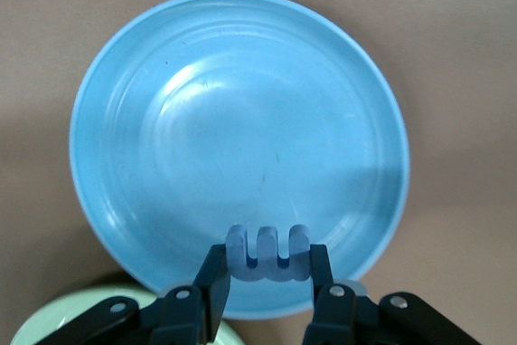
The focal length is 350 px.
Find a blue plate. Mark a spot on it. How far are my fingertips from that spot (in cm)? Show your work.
Where the fingertips would meet: pixel (268, 263), depth ≈ 16.4 cm
Blue plate: pixel (230, 109), depth ≈ 21.7 cm
Forward = object depth - fingertip depth = 21.7 - 16.4 = 5.3 cm
Right of the fingertips ≈ -2.7 cm
Down from the fingertips ≈ -7.6 cm
Total distance = √(forward² + right² + down²) = √(5.3² + (-2.7)² + (-7.6)²) = 9.7 cm
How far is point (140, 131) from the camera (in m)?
0.223
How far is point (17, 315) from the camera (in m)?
0.275
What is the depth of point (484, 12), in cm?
19.7
